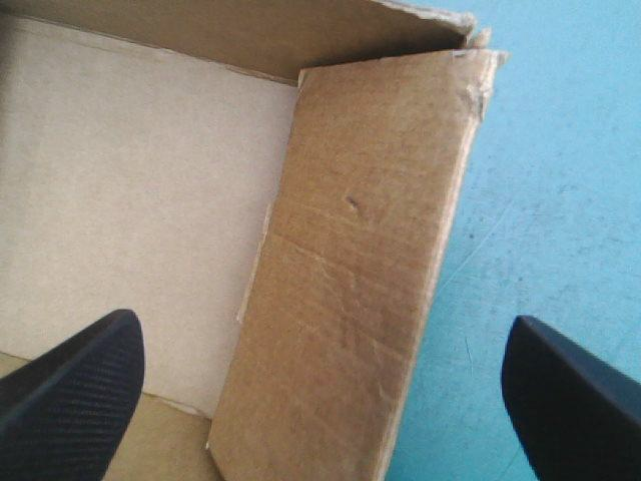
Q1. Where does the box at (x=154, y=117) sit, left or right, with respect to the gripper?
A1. left

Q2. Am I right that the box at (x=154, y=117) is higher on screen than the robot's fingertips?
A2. yes

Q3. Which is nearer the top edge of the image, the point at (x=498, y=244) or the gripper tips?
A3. the point at (x=498, y=244)

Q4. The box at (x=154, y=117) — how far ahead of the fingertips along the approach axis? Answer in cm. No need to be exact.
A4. 15 cm

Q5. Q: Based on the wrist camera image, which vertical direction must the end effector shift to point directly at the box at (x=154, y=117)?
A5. up

